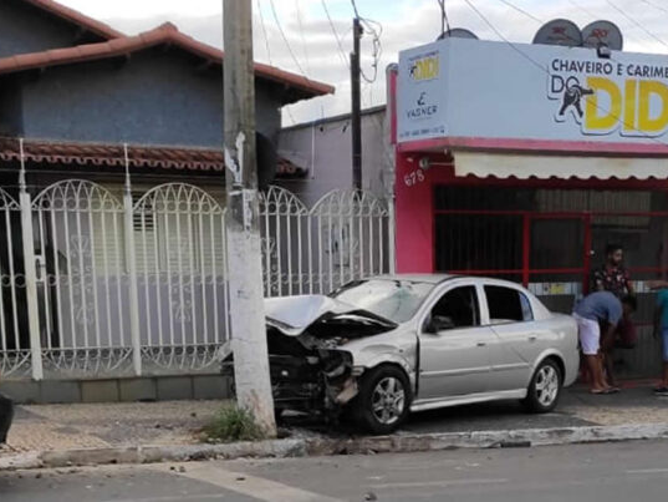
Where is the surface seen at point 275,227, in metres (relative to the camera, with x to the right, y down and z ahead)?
(-0.73, -0.29, 10.02)

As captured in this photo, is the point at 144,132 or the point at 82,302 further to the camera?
the point at 144,132

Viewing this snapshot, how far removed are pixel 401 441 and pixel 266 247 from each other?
3.14 m

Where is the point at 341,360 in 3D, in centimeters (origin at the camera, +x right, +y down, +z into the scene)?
(7, 101, 744)

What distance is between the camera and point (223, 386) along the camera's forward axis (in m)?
9.41

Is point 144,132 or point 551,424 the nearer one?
point 551,424

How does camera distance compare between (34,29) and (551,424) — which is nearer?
(551,424)

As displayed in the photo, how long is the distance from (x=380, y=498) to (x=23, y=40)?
10.1 meters

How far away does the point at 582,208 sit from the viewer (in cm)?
1115

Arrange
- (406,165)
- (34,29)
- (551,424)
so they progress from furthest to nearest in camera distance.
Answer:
(34,29) > (406,165) > (551,424)

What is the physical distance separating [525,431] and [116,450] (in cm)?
400

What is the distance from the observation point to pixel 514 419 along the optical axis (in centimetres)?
879

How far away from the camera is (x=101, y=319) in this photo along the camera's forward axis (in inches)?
377

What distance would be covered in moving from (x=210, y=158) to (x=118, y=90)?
1775 mm

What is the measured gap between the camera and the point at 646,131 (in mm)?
10267

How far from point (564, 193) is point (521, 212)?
0.74 meters

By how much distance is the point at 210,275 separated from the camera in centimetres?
1015

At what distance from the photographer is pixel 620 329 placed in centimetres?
1069

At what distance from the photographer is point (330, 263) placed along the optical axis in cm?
1010

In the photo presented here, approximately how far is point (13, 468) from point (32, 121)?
621 cm

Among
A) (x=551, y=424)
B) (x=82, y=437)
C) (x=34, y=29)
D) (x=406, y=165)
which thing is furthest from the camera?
(x=34, y=29)

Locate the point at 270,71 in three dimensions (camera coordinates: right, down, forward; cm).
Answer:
(-96, -272, 1226)

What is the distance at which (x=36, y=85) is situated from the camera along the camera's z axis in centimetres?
1128
